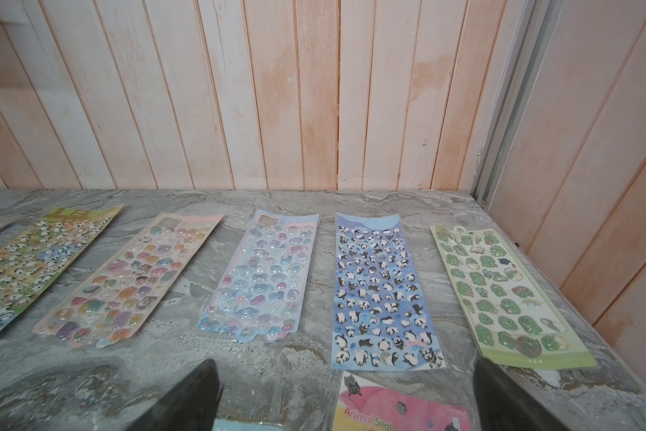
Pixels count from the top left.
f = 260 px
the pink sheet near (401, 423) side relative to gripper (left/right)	right
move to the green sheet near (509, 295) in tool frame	right by 17.4 centimeters, down by 9.8 centimeters, forward by 15.8 centimeters
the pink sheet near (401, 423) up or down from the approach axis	down
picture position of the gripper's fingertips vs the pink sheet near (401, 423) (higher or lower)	higher
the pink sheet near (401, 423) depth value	18.5 centimeters
